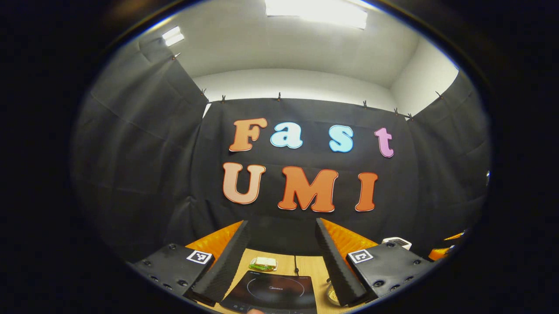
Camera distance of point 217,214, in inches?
~32.6 inches
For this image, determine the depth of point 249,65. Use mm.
~2018 millimeters
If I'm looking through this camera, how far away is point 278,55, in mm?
~1742 millimeters
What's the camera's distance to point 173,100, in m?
~0.708 meters
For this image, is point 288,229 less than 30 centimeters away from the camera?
No
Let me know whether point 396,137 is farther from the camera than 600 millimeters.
Yes
